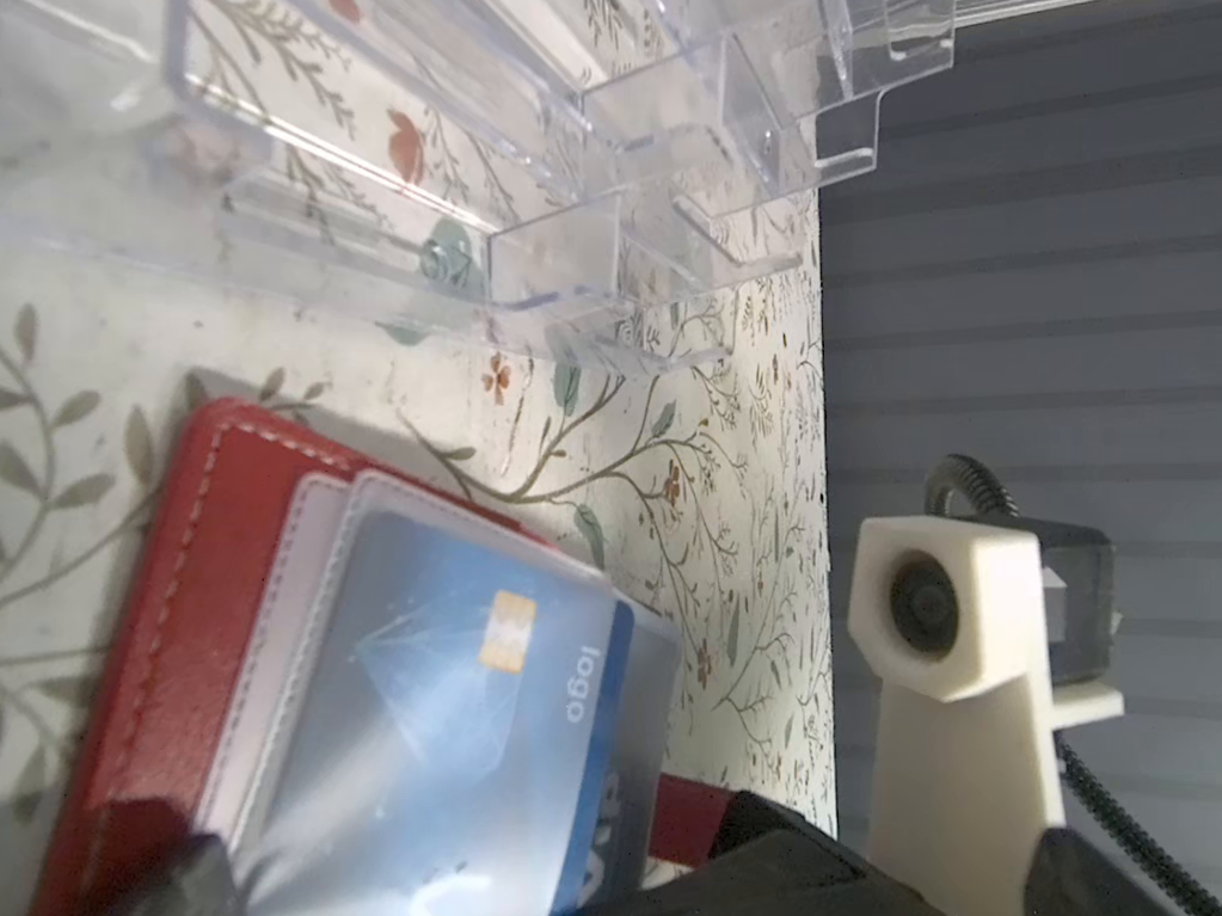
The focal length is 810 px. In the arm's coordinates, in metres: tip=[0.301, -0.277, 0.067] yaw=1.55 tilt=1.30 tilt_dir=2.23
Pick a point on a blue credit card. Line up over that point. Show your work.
Blue credit card: at (471, 715)
Going straight down, the gripper lands at: (382, 840)
Gap right in the picture ≈ 0.015 m
Gap up in the picture ≈ 0.013 m
Picture right, in the arm's axes = (cos(yaw), sin(yaw)) = (cos(1.55), sin(1.55)) = (0.021, 1.000)
Picture up, in the arm's axes = (-sin(yaw), cos(yaw)) = (-1.000, 0.021)
Move = gap right · picture right + gap up · picture up = 0.015 · (0.021, 1.000) + 0.013 · (-1.000, 0.021) = (-0.013, 0.015) m
New position = tip + move = (0.301, -0.277) + (-0.013, 0.015) = (0.288, -0.262) m
Length of the move = √((-0.013)² + 0.015²) = 0.01985 m
Lined up to begin with (within 0.02 m)? 0.01985 < 0.02, so yes
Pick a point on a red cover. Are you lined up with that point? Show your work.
Red cover: at (172, 643)
Going straight down, the gripper lands at: (382, 840)
Gap right in the picture ≈ -0.028 m
Gap up in the picture ≈ 0.025 m
Picture right, in the arm's axes = (cos(yaw), sin(yaw)) = (cos(1.55), sin(1.55)) = (0.021, 1.000)
Picture up, in the arm's axes = (-sin(yaw), cos(yaw)) = (-1.000, 0.021)
Move = gap right · picture right + gap up · picture up = -0.028 · (0.021, 1.000) + 0.025 · (-1.000, 0.021) = (-0.026, -0.027) m
New position = tip + move = (0.301, -0.277) + (-0.026, -0.027) = (0.275, -0.304) m
Length of the move = √((-0.026)² + (-0.027)²) = 0.037 m
Lined up (within 0.02 m)? 0.037 ≥ 0.02, so no
